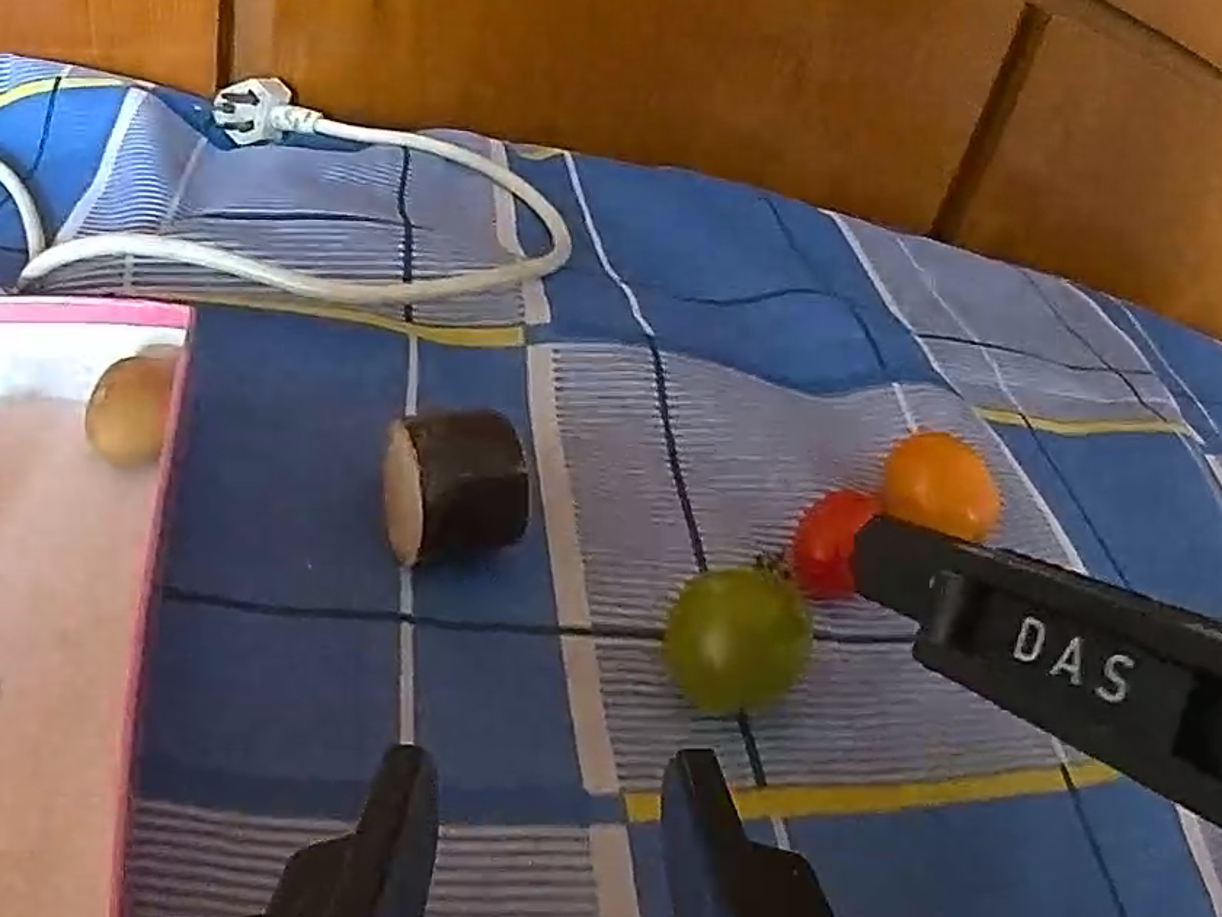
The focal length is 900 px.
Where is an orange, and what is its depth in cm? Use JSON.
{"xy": [934, 478], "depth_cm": 24.4}
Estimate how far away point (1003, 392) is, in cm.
33.3
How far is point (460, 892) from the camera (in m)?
0.158
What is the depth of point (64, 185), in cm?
29.8
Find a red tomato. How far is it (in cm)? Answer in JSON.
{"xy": [829, 524], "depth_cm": 22.5}
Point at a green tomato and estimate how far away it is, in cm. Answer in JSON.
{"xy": [741, 623], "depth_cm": 18.7}
